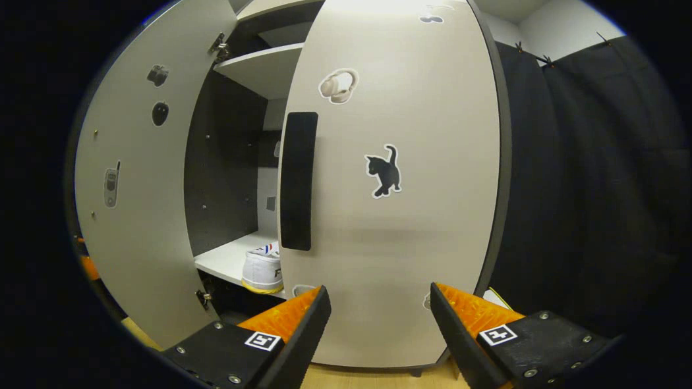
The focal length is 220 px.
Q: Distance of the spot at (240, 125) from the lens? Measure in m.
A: 0.461 meters.
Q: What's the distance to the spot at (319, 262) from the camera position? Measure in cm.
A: 23.2 centimeters.
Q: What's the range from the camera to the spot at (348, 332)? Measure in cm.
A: 24.2 centimeters.
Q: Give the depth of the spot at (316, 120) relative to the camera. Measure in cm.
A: 17.9 centimeters.
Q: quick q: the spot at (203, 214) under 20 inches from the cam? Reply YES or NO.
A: YES.
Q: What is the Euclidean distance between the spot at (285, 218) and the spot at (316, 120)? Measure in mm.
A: 107 millimeters.
